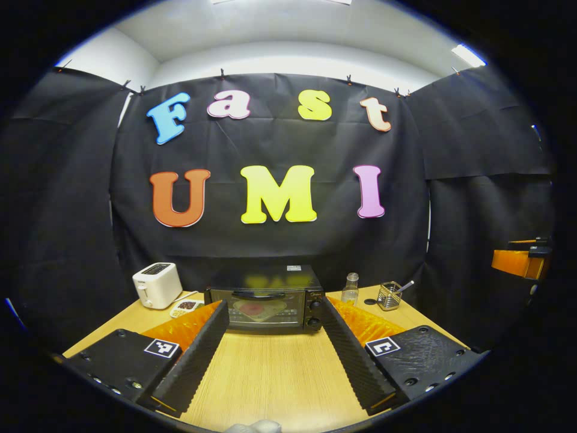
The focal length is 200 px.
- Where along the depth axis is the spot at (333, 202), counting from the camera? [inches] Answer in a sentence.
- The camera depth at the spot at (333, 202) is 32.8 in.
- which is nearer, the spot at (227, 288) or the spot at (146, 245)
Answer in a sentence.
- Of the spot at (227, 288) and the spot at (146, 245), the lower depth value goes to the spot at (227, 288).
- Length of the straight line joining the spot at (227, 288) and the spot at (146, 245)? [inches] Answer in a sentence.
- Between the spot at (227, 288) and the spot at (146, 245), the distance is 21.9 in.
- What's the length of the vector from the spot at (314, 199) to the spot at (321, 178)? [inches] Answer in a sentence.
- As the crow flies, the spot at (314, 199) to the spot at (321, 178) is 4.5 in.
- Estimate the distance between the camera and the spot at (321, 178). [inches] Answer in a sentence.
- Along the camera's viewing axis, the spot at (321, 178) is 33.1 in out.
